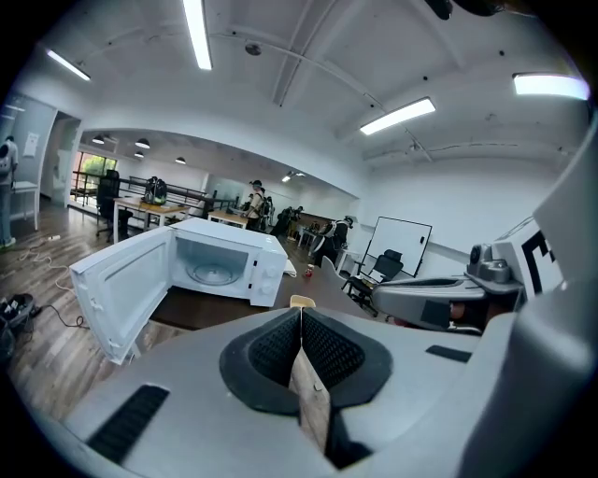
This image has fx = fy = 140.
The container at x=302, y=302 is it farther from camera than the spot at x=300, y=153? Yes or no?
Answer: No.
